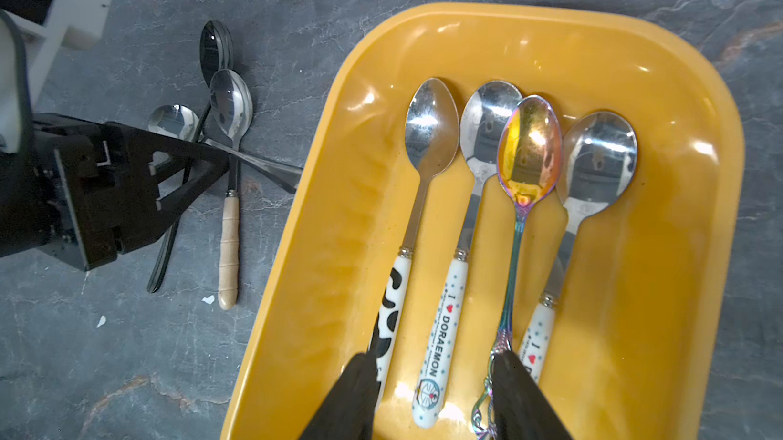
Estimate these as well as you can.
**Sliding the iridescent spoon seen at [530, 141] straight sideways out of the frame, which way is the longer trip, left or right?**
left

**Cutting the print down the middle and keeping only the left piece, would you still have most of the iridescent spoon seen at [530, 141]?**
no

